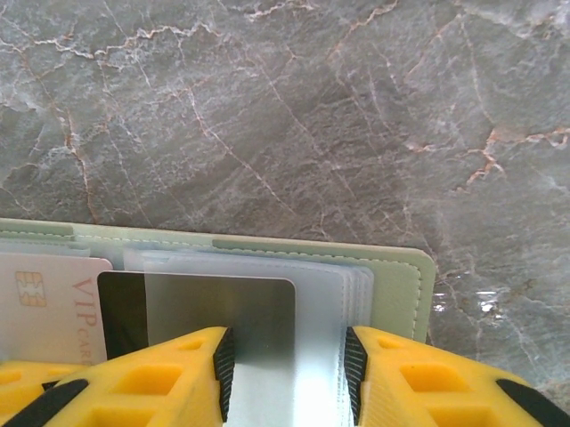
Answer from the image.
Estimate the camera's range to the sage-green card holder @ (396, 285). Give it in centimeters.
9.2 centimetres
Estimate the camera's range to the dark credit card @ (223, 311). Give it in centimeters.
9.7 centimetres
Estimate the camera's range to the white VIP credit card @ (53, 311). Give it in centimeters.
10.6 centimetres
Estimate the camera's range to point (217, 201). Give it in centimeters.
9.4 centimetres
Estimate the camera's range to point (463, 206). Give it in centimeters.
8.5 centimetres
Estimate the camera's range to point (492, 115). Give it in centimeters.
7.9 centimetres
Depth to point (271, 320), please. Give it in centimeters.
9.6 centimetres
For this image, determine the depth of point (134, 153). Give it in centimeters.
9.5 centimetres
